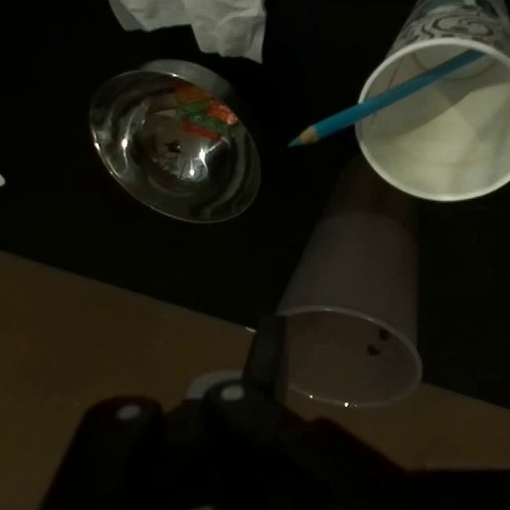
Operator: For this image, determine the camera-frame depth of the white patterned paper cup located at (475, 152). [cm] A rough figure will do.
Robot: 32
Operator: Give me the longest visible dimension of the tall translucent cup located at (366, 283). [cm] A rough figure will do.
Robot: 16
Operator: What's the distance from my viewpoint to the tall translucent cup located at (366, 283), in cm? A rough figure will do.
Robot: 32
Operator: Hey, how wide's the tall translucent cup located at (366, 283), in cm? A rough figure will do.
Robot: 8
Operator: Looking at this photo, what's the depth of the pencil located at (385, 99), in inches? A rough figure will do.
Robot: 11
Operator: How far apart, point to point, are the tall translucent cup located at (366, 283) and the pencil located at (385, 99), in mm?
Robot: 100
